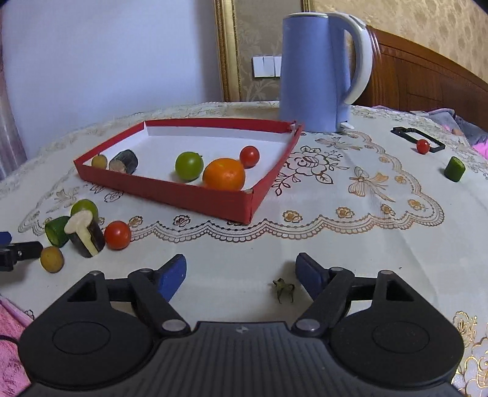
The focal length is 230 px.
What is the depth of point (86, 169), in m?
0.281
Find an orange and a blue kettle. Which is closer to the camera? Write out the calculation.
Orange: pixel (224, 174), depth ≈ 21.9 cm
Blue kettle: pixel (317, 92), depth ≈ 35.1 cm
Depths: 21.9 < 35.1
Closer to the camera: orange
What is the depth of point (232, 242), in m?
0.188
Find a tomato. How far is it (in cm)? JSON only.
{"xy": [117, 234], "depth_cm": 17.8}
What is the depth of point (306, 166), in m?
0.282
